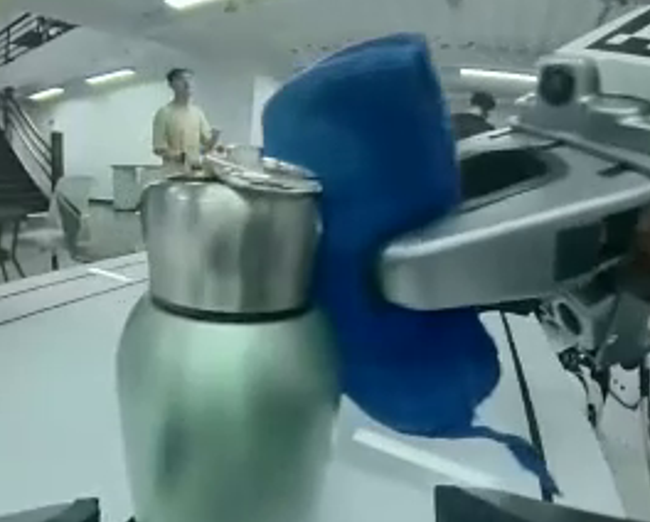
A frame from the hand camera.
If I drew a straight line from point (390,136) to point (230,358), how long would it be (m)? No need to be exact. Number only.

0.09

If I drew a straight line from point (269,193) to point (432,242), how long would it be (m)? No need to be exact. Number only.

0.06

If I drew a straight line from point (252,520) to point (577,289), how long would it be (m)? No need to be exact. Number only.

0.17

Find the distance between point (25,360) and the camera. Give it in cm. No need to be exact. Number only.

21

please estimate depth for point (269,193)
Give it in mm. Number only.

87

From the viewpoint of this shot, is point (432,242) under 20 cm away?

Yes.

